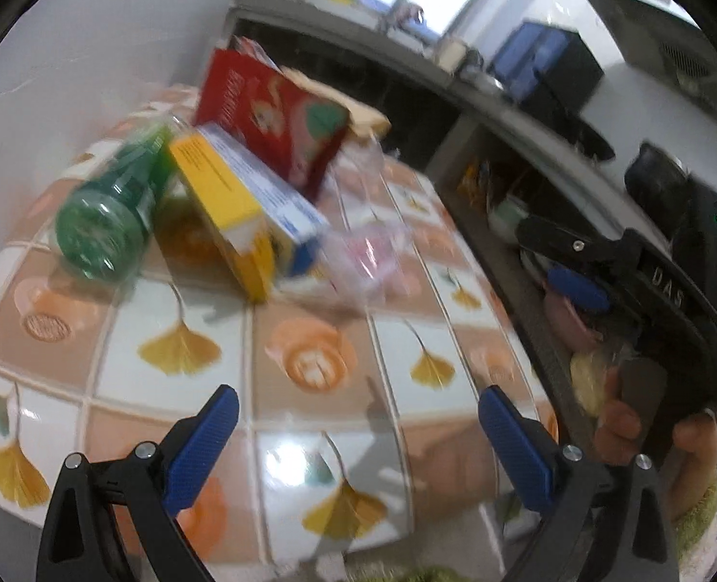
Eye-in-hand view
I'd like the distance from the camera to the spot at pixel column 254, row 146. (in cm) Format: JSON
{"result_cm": 25.1}
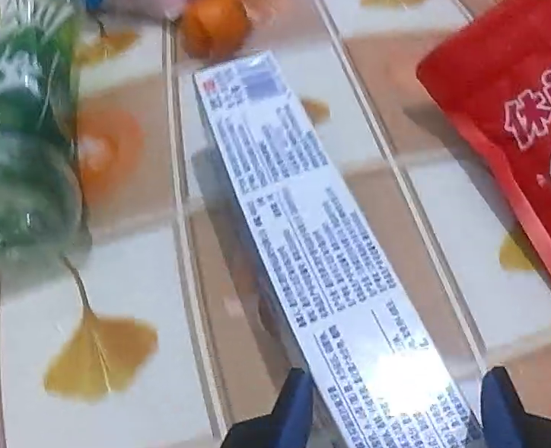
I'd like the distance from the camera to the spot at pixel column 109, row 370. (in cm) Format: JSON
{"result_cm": 16.7}
